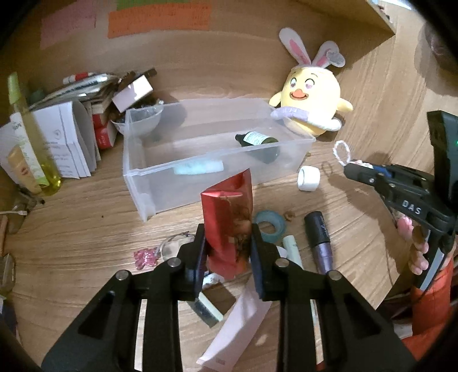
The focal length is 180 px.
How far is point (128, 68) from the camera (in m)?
0.257
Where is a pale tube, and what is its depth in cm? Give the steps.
Location: (199, 166)
Endpoints: (173, 170), (223, 164)
Apparent size = sqrt((223 - 173)^2 + (170 - 164)^2) = 50 px
Physical size: about 5.4 cm
Depth = focal length * physical size / apparent size = 180 * 5.4 / 50 = 19.4 cm
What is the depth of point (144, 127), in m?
0.266
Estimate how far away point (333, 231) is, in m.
0.214
